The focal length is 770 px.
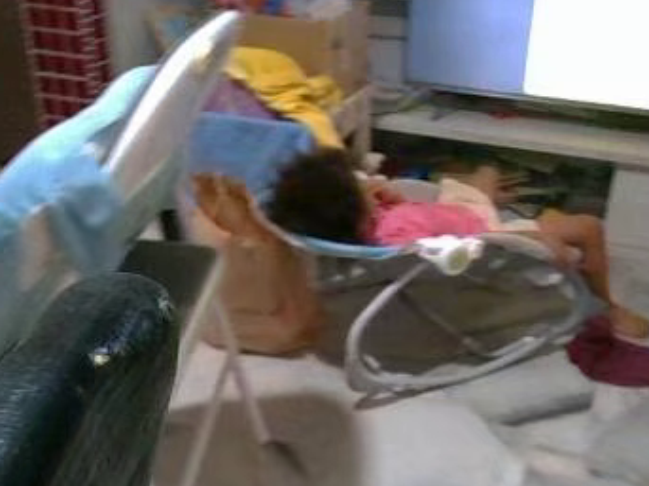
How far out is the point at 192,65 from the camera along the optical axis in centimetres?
75.0

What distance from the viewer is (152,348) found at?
0.294 ft

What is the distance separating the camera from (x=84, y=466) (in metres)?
0.07

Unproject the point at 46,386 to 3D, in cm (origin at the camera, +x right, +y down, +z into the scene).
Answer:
(-2.5, 1.3, 7.1)

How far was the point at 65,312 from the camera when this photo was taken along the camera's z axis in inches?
3.33

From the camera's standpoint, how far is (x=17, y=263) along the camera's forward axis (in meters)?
0.69

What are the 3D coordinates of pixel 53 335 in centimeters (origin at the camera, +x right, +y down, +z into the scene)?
(-2.7, 0.9, 7.9)

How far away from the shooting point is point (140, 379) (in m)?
0.09

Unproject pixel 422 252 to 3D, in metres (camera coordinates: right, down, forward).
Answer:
(0.169, 0.016, 1.321)

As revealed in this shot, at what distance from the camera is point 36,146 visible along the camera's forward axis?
0.73 metres

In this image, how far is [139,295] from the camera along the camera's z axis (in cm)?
9.3

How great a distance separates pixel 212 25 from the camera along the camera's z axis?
32.25 inches
